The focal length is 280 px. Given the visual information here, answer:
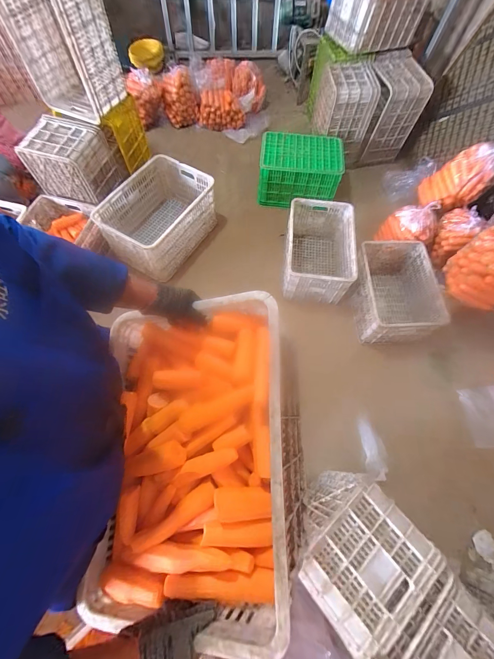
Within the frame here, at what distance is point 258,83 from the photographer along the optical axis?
82.10 inches

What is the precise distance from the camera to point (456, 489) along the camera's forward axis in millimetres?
1337

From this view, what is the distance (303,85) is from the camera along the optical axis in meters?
2.236

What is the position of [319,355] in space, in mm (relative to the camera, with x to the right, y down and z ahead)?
(428, 156, 1658)

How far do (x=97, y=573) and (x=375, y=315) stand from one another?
53.90 inches

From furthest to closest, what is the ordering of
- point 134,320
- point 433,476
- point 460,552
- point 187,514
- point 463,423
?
point 463,423 → point 433,476 → point 460,552 → point 134,320 → point 187,514

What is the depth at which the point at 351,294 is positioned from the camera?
1.518m

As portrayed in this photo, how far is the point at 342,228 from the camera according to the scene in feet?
5.559

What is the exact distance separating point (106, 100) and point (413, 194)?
1843 mm

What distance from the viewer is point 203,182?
164.0 centimetres

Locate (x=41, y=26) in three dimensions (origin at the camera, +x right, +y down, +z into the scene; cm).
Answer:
(-100.2, -147.4, 136.8)

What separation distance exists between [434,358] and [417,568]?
1167mm

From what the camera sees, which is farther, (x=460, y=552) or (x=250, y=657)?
(x=460, y=552)

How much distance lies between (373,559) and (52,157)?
2.099 meters

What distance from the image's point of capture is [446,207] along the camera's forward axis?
1633 millimetres

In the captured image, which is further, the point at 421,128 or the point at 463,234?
the point at 421,128

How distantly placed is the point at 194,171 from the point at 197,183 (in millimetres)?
63

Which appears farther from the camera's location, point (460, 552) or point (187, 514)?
point (460, 552)

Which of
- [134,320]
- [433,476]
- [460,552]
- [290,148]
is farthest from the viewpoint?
[290,148]

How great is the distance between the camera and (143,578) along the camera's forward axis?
461 mm

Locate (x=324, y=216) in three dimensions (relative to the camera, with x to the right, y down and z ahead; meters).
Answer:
(0.459, -0.669, 1.661)

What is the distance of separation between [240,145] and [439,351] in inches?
78.53

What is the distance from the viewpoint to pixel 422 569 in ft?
2.532
